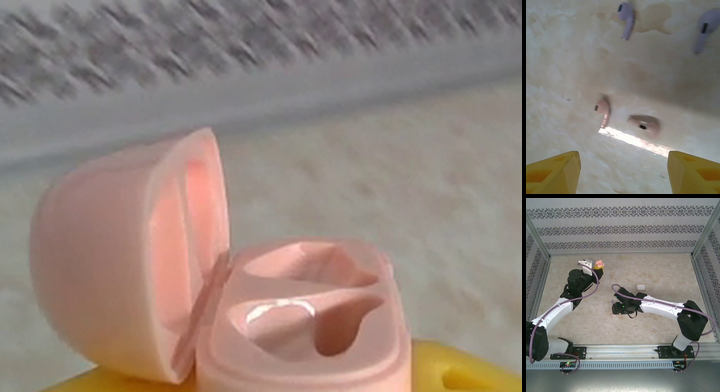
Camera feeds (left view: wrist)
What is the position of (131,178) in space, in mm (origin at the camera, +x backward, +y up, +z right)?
(-77, 2, -13)

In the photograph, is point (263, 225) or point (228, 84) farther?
point (228, 84)

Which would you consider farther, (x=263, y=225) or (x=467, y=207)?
(x=467, y=207)

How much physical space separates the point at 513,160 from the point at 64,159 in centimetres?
35.3

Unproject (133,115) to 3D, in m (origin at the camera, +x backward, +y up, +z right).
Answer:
(-0.579, 0.060, -0.094)

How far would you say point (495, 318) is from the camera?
49.6 cm

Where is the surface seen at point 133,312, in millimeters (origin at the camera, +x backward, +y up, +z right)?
(-75, -11, -12)

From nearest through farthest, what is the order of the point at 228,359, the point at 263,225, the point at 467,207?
the point at 228,359 → the point at 263,225 → the point at 467,207

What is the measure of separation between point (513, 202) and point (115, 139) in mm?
303

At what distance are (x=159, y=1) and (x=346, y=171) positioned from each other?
0.611 feet

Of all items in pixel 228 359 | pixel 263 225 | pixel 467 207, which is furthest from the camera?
pixel 467 207

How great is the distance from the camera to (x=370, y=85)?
69.1 cm

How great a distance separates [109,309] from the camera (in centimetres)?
7.6

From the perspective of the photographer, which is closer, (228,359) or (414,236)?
(228,359)

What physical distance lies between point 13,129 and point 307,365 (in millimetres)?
499

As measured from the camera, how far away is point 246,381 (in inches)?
2.77

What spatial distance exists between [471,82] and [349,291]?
0.707m

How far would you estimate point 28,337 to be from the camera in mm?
432

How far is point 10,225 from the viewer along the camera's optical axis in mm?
491

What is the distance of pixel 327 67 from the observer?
0.649m

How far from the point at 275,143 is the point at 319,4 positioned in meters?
0.114

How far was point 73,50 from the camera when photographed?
1.701 feet

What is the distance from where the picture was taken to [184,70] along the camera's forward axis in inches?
22.68
